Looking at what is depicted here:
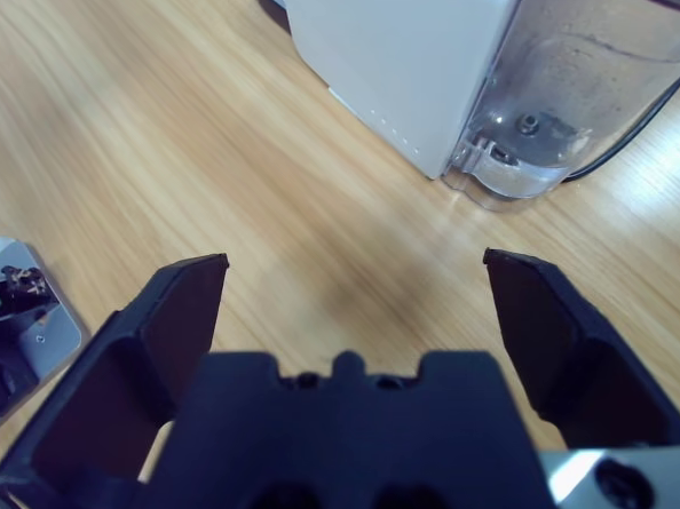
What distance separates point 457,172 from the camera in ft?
0.82

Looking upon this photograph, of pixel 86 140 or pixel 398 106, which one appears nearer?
pixel 398 106

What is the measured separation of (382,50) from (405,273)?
14.5 centimetres

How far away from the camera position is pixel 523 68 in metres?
0.16

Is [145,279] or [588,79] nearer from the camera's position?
[588,79]

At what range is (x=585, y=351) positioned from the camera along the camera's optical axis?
7.2 cm

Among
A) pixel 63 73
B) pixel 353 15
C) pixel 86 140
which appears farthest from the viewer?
pixel 63 73

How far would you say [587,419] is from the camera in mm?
74

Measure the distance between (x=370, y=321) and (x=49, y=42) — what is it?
410 mm

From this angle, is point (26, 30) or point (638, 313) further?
point (26, 30)

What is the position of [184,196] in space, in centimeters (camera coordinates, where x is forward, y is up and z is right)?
(27.8, 4.7, -12.4)

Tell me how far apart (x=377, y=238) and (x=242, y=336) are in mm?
123

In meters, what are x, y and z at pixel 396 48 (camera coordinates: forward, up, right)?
(0.201, 0.119, 0.033)

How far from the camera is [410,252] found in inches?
10.02

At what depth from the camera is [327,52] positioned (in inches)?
10.39

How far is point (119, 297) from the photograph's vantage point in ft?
0.84

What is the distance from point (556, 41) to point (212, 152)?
0.24 metres

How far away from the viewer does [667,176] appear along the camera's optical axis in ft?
0.85

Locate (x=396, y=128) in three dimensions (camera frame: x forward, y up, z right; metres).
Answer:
(0.258, 0.094, 0.042)

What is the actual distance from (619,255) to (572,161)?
10.2 centimetres

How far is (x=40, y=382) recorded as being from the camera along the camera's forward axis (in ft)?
0.77

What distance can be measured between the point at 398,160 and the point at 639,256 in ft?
0.63

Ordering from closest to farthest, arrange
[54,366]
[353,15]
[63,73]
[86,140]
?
[353,15]
[54,366]
[86,140]
[63,73]
